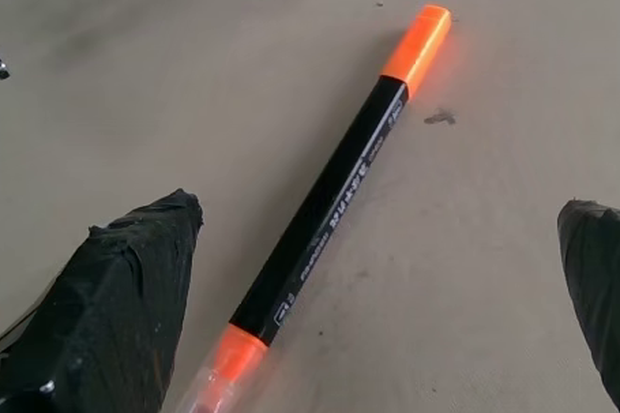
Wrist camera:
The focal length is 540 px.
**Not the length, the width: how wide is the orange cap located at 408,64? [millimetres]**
11 mm

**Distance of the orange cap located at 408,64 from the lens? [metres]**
0.163 m

